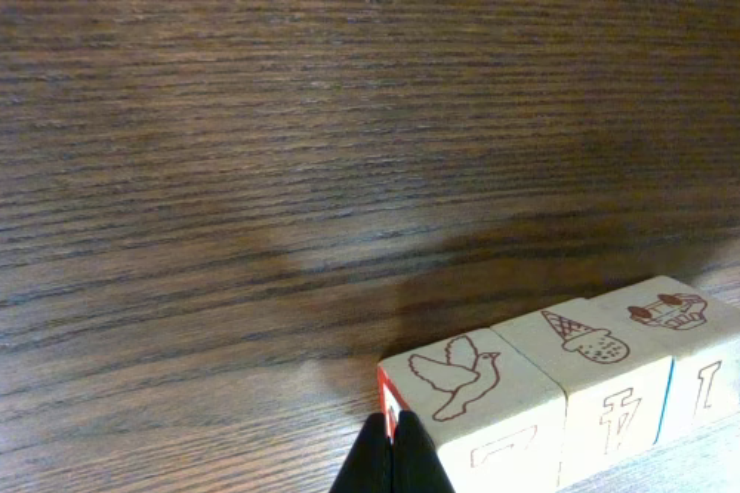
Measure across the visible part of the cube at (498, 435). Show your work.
True span ~ 4.4 cm
Edges: (413, 350), (553, 490)
Span in pixels = sqrt((553 - 413)**2 + (490 - 350)**2) = 198 px
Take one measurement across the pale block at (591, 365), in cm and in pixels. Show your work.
True span ~ 4.0 cm
Edges: (565, 302), (630, 455)
Span in pixels = sqrt((630 - 565)**2 + (455 - 302)**2) = 166 px
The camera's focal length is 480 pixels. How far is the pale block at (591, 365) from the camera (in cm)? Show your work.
Distance = focal length * true span / span in pixels = 480 * 4.0 / 166 = 11.6 cm
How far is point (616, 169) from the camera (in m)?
0.122
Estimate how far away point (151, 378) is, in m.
0.093
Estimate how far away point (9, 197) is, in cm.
7.4
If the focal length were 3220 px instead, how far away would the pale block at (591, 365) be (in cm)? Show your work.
Distance = focal length * true span / span in pixels = 3220 * 4.0 / 166 = 77.6 cm
